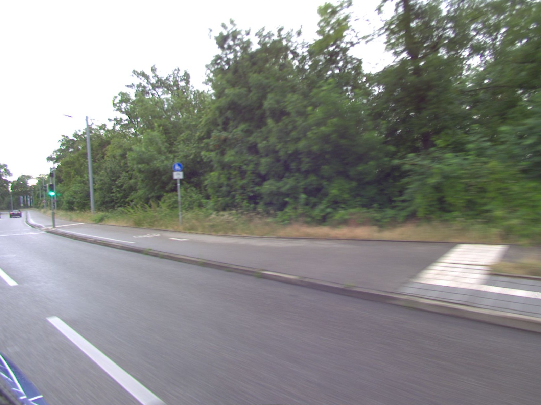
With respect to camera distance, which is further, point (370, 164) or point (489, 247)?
point (370, 164)

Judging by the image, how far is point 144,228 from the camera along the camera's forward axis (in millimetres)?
17773

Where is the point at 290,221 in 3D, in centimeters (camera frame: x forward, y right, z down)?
(1239, 74, 69)

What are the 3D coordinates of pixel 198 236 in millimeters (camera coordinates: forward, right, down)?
(13065, -2781, 1260)

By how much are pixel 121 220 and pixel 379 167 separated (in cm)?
1623

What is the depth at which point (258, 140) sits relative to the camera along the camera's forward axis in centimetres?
1460

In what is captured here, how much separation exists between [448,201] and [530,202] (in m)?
2.03

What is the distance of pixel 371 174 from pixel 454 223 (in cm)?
412

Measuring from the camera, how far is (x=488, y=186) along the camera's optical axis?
890 centimetres

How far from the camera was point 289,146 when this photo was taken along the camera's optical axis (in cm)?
1345

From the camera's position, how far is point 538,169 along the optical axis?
9.63m

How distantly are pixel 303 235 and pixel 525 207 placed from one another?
578 cm

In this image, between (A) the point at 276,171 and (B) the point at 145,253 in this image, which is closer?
(B) the point at 145,253

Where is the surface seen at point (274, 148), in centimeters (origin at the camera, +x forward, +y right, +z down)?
(1405, 18, -219)

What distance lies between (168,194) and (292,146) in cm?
978

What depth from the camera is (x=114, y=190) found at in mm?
29219

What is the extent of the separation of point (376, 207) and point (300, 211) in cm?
360

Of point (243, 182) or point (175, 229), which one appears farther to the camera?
point (175, 229)

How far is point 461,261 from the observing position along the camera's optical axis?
6.33 metres

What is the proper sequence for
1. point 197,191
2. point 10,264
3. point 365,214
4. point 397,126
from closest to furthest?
point 10,264, point 365,214, point 397,126, point 197,191

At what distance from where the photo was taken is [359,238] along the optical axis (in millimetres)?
9642

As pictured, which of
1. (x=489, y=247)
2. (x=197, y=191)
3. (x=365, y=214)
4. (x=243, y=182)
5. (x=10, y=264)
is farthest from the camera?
(x=197, y=191)

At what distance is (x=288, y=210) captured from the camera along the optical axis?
41.4 feet
